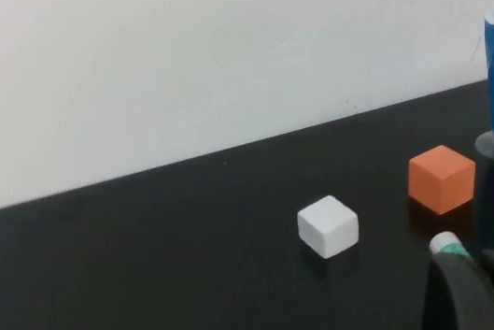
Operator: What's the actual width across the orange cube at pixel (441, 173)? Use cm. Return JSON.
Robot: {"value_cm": 5.2}
